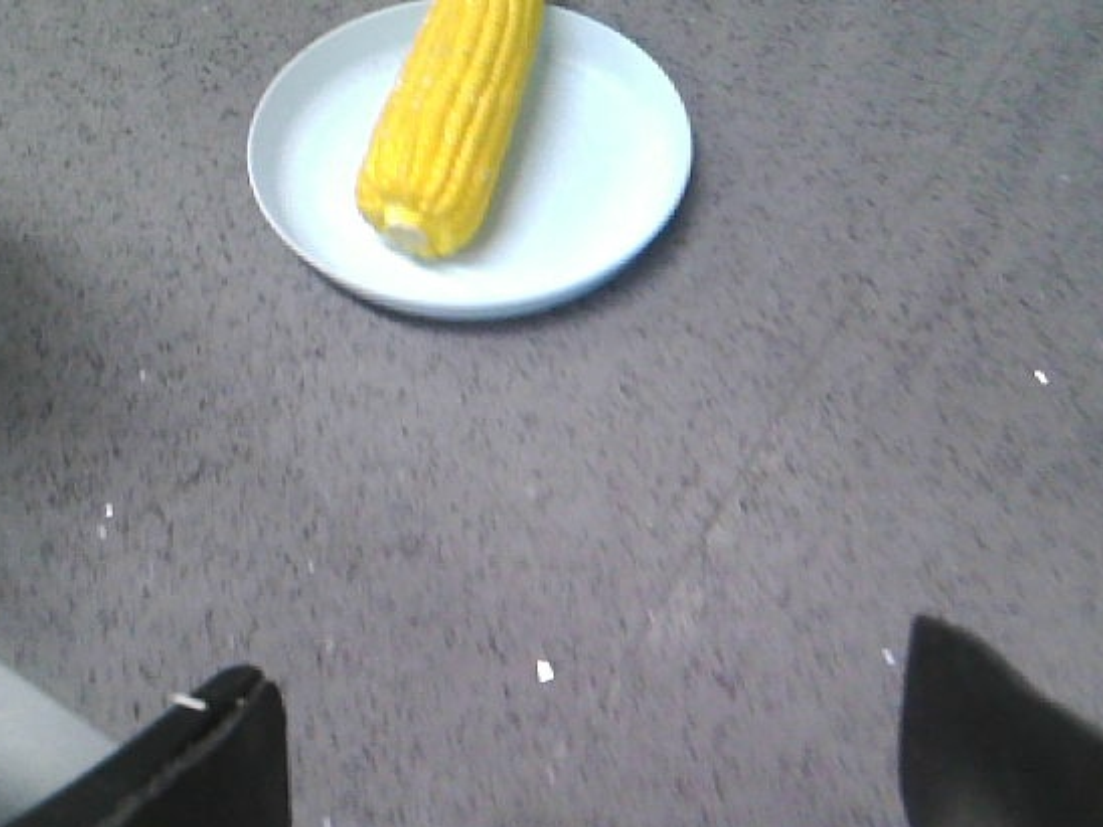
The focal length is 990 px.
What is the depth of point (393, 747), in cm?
30.7
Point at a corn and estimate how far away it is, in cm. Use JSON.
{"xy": [441, 135], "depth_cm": 37.9}
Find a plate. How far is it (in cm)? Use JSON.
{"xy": [598, 159], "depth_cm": 43.6}
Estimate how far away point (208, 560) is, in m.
0.337
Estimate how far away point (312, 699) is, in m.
0.314
